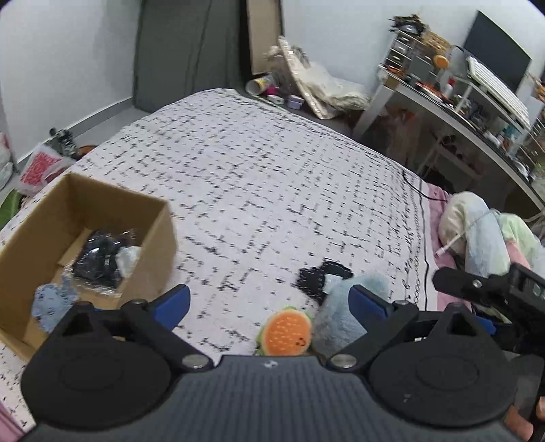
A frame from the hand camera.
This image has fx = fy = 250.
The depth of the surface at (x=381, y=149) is 93.1 cm.
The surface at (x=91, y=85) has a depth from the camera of 98.0 cm.
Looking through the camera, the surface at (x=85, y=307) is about 7.6 cm away.
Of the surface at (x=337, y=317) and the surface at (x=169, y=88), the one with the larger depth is the surface at (x=169, y=88).
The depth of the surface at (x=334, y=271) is 29.6 cm.
